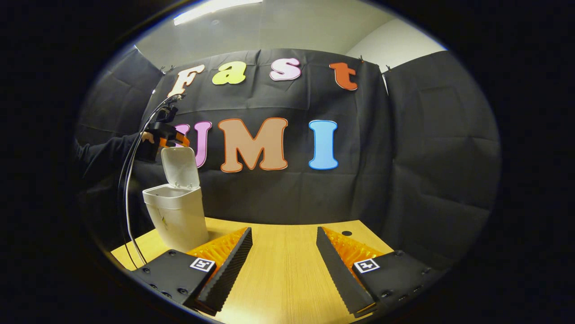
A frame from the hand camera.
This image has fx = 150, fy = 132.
From the camera, how far is the spot at pixel 306,143 in centimeters?
Answer: approximately 74.5 centimeters
Which is nearer in depth, the spot at pixel 391,210 or the open bin at 176,211?
Answer: the open bin at 176,211
Looking at this photo, would you say the spot at pixel 228,141 is nearer to the camera than the table at 287,270?
Answer: nope
how far away is the spot at pixel 327,67 from the camera in this shot
Report lengths in centimeters.
Answer: approximately 69.3 centimeters
distance the open bin at 176,211 and the spot at pixel 327,67
Report lengths in centimeters.
Answer: approximately 117.8 centimeters
The spot at pixel 228,141 to the table at 287,270, how far in centimeters?
Answer: approximately 72.9 centimeters
The spot at pixel 265,98 — depth in centimeters?
Answer: approximately 71.8 centimeters
